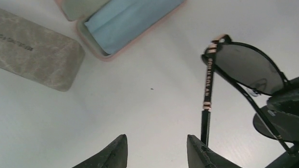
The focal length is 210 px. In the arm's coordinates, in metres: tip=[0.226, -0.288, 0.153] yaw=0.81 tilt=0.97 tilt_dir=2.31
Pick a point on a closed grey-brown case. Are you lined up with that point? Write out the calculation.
Closed grey-brown case: at (17, 44)
Where the gripper would land if lowered vertically: (147, 136)
Error right in the image ≈ -0.159 m
Error up in the image ≈ 0.111 m
Image right, in the arm's axes = (cos(yaw), sin(yaw)) = (cos(0.81), sin(0.81)) = (0.689, 0.724)
Image up, in the arm's axes = (-sin(yaw), cos(yaw)) = (-0.724, 0.689)
Move = error right * image right + error up * image up = -0.159 * (0.689, 0.724) + 0.111 * (-0.724, 0.689) = (-0.190, -0.039) m
Target = tip + move = (0.226, -0.288) + (-0.190, -0.039) = (0.036, -0.327) m
Length of the move = sqrt((-0.190)^2 + (-0.039)^2) = 0.194 m
Lined up (within 0.02 m)? 0.194 >= 0.02, so no
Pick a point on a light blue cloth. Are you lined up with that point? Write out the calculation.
Light blue cloth: at (132, 18)
Where the gripper would land if lowered vertically: (147, 136)
Error right in the image ≈ -0.021 m
Error up in the image ≈ 0.167 m
Image right, in the arm's axes = (cos(yaw), sin(yaw)) = (cos(0.81), sin(0.81)) = (0.689, 0.724)
Image up, in the arm's axes = (-sin(yaw), cos(yaw)) = (-0.724, 0.689)
Move = error right * image right + error up * image up = -0.021 * (0.689, 0.724) + 0.167 * (-0.724, 0.689) = (-0.135, 0.100) m
Target = tip + move = (0.226, -0.288) + (-0.135, 0.100) = (0.091, -0.188) m
Length of the move = sqrt((-0.135)^2 + 0.100^2) = 0.168 m
Lined up (within 0.02 m)? 0.168 >= 0.02, so no
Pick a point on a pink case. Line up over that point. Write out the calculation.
Pink case: at (84, 40)
Where the gripper would land if lowered vertically: (147, 136)
Error right in the image ≈ -0.087 m
Error up in the image ≈ 0.132 m
Image right, in the arm's axes = (cos(yaw), sin(yaw)) = (cos(0.81), sin(0.81)) = (0.689, 0.724)
Image up, in the arm's axes = (-sin(yaw), cos(yaw)) = (-0.724, 0.689)
Move = error right * image right + error up * image up = -0.087 * (0.689, 0.724) + 0.132 * (-0.724, 0.689) = (-0.156, 0.028) m
Target = tip + move = (0.226, -0.288) + (-0.156, 0.028) = (0.070, -0.260) m
Length of the move = sqrt((-0.156)^2 + 0.028^2) = 0.158 m
Already lined up (within 0.02 m)? 0.158 >= 0.02, so no
